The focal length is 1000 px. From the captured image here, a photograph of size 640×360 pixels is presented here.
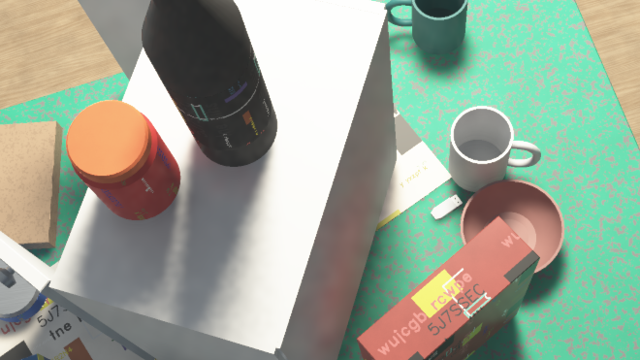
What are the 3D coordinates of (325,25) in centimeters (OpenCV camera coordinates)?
(0.5, -14.3, 93.1)

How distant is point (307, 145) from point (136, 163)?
0.173 meters

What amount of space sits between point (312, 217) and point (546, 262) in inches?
16.64

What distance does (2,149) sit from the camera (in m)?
1.324

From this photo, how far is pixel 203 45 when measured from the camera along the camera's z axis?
700 mm

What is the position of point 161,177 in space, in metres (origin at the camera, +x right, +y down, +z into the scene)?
(-0.133, -0.002, 0.833)

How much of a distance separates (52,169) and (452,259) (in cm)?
59.3

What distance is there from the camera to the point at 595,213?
1245 mm

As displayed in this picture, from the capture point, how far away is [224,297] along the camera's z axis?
2.797ft

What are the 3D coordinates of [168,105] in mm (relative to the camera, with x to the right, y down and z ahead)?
(-140, -69, 919)

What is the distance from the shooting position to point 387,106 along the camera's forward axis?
3.570 feet

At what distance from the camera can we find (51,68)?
210.2 cm

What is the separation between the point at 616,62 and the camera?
198.1cm

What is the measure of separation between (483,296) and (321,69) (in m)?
0.266

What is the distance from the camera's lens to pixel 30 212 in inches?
50.79

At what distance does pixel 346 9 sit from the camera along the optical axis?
0.935m
